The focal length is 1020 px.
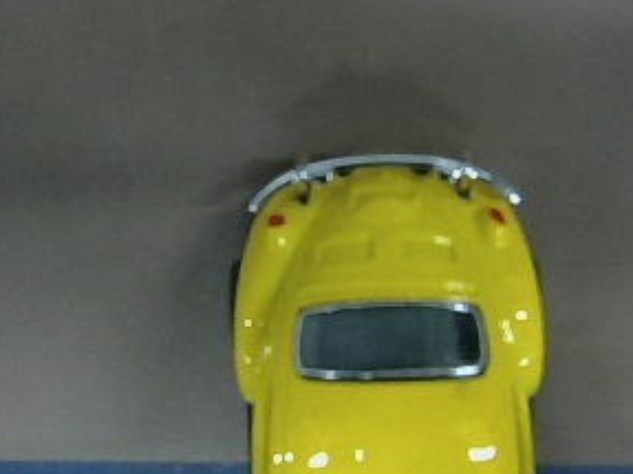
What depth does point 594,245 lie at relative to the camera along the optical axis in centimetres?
16.6

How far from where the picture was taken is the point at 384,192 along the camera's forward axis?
14.9 centimetres

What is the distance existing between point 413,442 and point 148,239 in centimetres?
6.0

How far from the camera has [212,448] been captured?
0.186 m

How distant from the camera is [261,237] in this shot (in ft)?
0.495

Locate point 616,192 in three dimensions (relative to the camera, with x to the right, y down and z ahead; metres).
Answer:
(0.048, -0.007, 0.162)

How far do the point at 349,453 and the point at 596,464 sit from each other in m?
0.061

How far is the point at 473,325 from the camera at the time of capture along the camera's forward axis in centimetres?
14.3

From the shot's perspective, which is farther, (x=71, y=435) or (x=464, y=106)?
(x=71, y=435)

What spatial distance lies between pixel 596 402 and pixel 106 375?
85 mm

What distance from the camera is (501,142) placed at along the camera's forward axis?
161 millimetres

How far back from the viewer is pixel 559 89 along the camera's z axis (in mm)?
157

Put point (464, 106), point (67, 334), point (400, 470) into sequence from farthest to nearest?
point (67, 334), point (464, 106), point (400, 470)

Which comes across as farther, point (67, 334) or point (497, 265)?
point (67, 334)

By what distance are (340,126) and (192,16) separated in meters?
0.029

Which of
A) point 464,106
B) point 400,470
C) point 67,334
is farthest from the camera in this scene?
point 67,334

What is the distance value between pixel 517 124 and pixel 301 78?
0.114 ft

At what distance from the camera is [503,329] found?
14.6 cm

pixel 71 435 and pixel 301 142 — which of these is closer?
pixel 301 142

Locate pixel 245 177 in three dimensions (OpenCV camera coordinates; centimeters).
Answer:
(-1.2, -1.0, 16.7)

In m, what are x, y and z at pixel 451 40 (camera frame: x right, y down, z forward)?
(0.021, -0.030, 0.156)

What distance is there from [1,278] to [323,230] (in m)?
0.064

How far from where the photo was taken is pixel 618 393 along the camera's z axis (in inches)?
6.88
